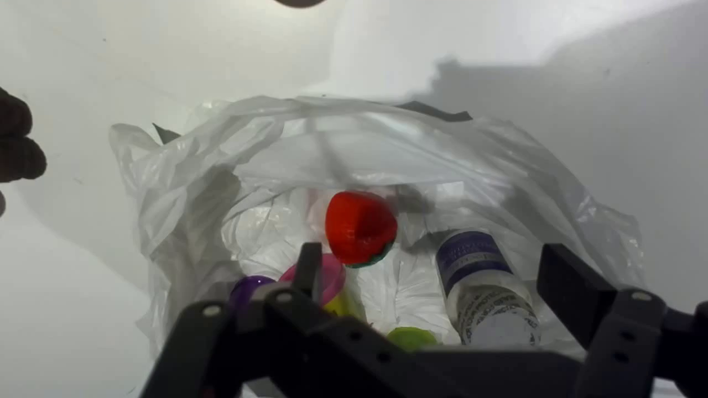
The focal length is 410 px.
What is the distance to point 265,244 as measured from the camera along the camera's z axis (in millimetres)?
291

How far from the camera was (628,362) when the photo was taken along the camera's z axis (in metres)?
0.083

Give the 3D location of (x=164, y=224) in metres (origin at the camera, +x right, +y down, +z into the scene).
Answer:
(-0.108, 0.013, 0.228)

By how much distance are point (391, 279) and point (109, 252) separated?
0.708 feet

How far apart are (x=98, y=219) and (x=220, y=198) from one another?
0.106 m

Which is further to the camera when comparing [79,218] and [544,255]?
[79,218]

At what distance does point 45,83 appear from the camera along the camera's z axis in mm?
263

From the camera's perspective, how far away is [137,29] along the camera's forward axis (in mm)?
245

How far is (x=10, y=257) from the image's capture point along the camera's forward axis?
0.322 m

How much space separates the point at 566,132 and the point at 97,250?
1.122ft

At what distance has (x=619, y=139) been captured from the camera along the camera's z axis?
0.811ft

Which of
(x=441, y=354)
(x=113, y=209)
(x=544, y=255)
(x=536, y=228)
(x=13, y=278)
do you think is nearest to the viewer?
(x=441, y=354)

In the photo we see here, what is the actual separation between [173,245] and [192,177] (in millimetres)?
49

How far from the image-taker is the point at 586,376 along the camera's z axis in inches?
3.03

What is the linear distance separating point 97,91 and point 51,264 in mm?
153

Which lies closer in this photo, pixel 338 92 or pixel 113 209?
pixel 338 92

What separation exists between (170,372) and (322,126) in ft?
0.492

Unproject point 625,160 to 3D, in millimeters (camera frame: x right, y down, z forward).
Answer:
(167, -25, 252)

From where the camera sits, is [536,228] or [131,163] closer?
[131,163]

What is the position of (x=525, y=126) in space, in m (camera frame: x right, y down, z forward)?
(0.103, -0.046, 0.249)

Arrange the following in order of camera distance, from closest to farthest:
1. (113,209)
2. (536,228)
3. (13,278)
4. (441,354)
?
(441,354) → (536,228) → (113,209) → (13,278)

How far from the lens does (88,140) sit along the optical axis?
27.6 cm

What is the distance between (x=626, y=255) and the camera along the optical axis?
209 mm
